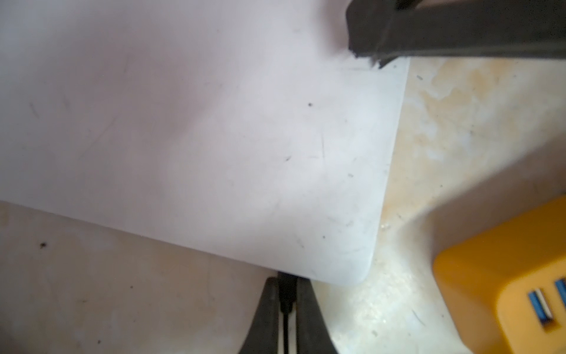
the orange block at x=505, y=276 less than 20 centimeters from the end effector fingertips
Yes.
